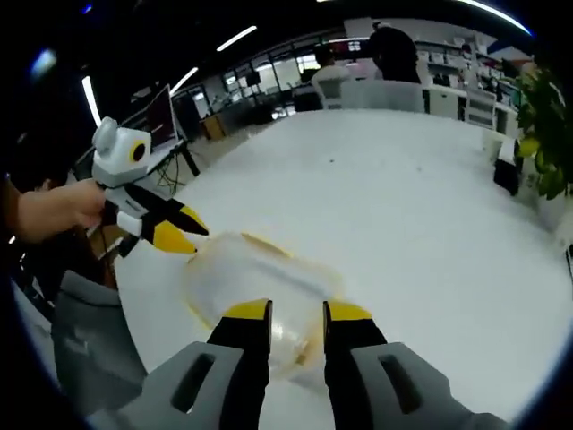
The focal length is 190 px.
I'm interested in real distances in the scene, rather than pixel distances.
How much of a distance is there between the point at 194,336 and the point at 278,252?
7.25 inches

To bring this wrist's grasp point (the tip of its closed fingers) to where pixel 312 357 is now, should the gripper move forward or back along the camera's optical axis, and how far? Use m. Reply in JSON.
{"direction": "forward", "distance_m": 0.033}

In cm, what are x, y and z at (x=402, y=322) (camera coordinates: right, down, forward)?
(11.8, 11.5, 16.0)

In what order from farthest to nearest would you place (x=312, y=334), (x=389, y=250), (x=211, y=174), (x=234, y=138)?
(x=234, y=138) > (x=211, y=174) > (x=389, y=250) > (x=312, y=334)

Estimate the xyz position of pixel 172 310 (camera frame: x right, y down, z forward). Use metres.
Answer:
(-0.205, 0.155, 0.243)

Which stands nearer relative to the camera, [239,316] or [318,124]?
[239,316]

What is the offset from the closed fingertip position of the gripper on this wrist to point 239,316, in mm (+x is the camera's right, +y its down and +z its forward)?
(-38, -6, -45)

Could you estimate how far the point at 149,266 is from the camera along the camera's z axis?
13.42 inches

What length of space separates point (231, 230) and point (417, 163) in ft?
1.422

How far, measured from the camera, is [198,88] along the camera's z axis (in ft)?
13.253

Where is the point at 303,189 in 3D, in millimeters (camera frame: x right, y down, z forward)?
(18, -59, 390)

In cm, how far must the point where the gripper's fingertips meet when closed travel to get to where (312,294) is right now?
10.1

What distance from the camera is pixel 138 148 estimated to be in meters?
0.155

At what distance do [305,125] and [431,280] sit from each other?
755mm

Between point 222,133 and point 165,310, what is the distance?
5140mm

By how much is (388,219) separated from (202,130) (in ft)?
18.931

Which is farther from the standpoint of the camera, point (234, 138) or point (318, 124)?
point (234, 138)

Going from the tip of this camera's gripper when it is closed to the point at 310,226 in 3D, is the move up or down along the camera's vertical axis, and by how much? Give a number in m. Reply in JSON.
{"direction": "up", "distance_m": 0.042}

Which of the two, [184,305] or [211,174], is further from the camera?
[211,174]

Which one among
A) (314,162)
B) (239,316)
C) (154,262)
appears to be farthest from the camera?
(314,162)

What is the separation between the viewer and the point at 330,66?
163.2 cm

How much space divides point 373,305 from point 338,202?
191 millimetres

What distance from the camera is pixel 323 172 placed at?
0.418 metres

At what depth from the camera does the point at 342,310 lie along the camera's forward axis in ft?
0.315

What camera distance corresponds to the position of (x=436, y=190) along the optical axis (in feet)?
0.934

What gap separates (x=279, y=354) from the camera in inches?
6.76

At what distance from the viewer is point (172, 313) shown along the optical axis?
0.784 ft
